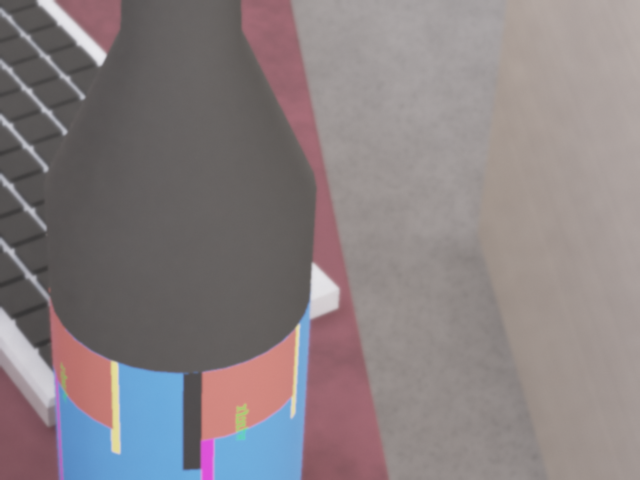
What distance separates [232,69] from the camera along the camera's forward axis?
0.51 m

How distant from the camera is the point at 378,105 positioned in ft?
7.05

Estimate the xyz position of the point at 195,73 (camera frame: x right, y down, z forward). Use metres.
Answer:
(-0.032, -0.043, 0.505)

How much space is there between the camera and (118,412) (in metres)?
0.56

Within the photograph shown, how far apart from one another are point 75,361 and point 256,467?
0.06 m

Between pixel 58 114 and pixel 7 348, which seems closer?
pixel 7 348

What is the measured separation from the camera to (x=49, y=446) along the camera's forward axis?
0.73m

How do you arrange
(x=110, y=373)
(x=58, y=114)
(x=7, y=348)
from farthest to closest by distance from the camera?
1. (x=58, y=114)
2. (x=7, y=348)
3. (x=110, y=373)

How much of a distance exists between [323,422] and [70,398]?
0.618 ft

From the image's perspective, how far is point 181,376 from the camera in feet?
1.78

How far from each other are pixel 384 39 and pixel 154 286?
5.730 feet

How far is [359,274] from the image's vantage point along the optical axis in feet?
6.33

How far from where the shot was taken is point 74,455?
0.58 m

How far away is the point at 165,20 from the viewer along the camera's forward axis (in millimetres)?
496

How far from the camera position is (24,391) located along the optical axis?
2.432ft

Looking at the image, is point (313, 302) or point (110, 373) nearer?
point (110, 373)

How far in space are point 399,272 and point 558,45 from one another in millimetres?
381

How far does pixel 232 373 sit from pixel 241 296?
0.03 m

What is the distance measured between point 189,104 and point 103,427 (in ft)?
0.36

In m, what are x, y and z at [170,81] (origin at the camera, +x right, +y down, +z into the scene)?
(-0.038, -0.041, 0.505)

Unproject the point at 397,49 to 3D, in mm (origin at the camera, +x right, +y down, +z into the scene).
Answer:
(88, -216, 2234)

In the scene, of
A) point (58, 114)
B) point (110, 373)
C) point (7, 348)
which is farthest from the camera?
point (58, 114)
